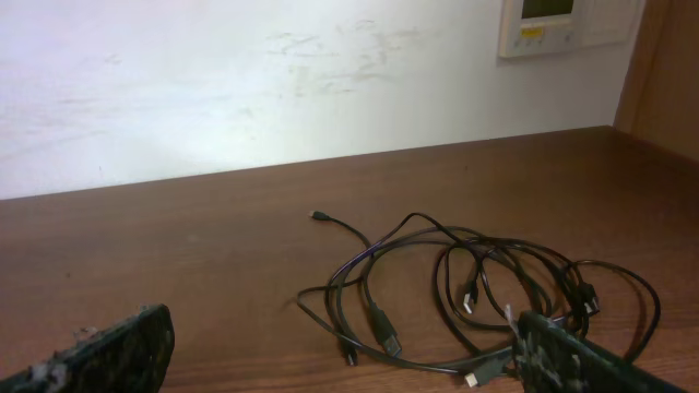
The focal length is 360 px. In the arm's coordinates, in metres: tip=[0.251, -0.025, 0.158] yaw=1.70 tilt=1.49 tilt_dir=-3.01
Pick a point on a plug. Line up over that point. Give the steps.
Plug: pixel (382, 328)
Spot straight below the gripper: below the image
Error right in the image: about 0.012 m
Error up in the image: about 0.135 m
Image right, in the arm's axes = (cos(yaw), sin(yaw)) = (cos(1.70), sin(1.70)) = (-0.129, 0.992)
Image up, in the arm's axes = (-sin(yaw), cos(yaw)) = (-0.992, -0.129)
Move = error right * image right + error up * image up = 0.012 * (-0.129, 0.992) + 0.135 * (-0.992, -0.129) = (-0.135, -0.006) m
Goal = tip + move = (0.251, -0.025) + (-0.135, -0.006) = (0.116, -0.031) m
Length of the move = sqrt((-0.135)^2 + (-0.006)^2) = 0.135 m
Already lined up (within 0.02 m)? 0.135 >= 0.02, so no
